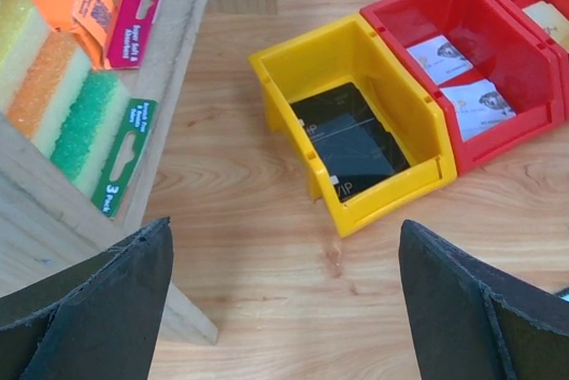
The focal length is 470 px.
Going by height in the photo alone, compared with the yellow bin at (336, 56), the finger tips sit lower.
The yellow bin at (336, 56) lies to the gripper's right.
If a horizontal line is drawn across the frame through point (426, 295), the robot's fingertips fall above it.
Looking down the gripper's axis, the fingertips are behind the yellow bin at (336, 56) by 30.6 cm.
